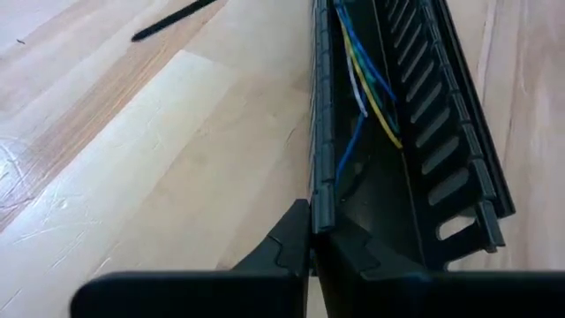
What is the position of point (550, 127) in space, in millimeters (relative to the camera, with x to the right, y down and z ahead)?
(172, -22, 184)

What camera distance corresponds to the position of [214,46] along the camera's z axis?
202 mm

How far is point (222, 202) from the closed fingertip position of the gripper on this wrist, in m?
0.059

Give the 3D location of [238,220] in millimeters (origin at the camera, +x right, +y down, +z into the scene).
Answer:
(-24, 30, 146)

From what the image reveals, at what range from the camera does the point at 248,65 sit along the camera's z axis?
195 mm

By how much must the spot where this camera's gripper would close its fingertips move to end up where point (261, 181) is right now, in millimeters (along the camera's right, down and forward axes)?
(-23, -8, 47)

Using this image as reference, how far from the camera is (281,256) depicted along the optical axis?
0.063 meters

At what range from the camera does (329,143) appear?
98mm

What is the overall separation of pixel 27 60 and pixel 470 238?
27.4 centimetres

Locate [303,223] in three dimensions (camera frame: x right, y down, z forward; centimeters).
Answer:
(0.5, 1.8, 8.3)

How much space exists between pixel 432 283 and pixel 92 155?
17.8 centimetres

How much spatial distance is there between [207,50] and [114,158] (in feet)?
0.314

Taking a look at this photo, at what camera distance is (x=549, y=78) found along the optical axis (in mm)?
205

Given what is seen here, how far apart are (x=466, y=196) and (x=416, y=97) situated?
2.60 inches

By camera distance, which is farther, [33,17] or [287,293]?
[33,17]

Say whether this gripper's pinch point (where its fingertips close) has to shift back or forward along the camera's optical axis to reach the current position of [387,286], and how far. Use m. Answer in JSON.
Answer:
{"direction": "back", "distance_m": 0.064}

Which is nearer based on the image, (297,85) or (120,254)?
(120,254)

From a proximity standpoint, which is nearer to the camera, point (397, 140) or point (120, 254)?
point (120, 254)

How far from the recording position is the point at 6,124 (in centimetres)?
16.5

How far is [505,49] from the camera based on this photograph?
0.217m

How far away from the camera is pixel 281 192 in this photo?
15.5 centimetres

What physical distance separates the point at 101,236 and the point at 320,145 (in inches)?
4.64

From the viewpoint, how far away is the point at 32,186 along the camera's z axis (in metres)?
0.149

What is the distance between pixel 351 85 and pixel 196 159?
0.109m

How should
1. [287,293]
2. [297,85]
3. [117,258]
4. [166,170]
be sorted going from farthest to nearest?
[297,85], [166,170], [117,258], [287,293]

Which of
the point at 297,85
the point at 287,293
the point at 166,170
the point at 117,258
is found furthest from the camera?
the point at 297,85

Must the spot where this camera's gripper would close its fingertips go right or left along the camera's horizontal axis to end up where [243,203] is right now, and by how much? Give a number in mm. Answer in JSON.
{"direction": "left", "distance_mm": 32}
